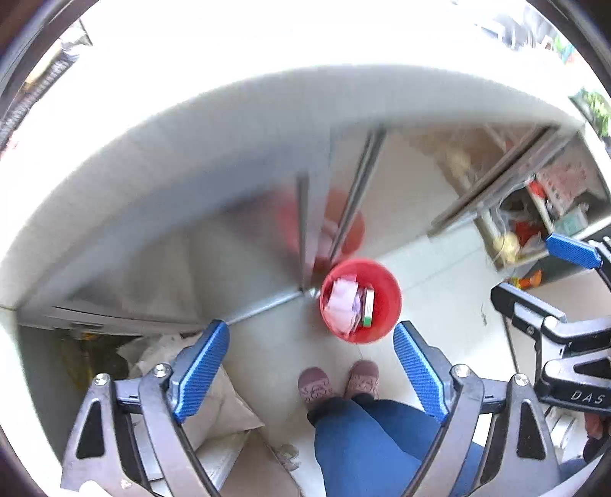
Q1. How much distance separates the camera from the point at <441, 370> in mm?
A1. Approx. 65 millimeters.

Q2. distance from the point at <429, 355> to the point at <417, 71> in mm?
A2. Approx. 120 millimeters.

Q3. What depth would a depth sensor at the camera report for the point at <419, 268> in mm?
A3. Approx. 784 millimeters.

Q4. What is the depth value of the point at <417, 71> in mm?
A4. Approx. 71 millimeters.

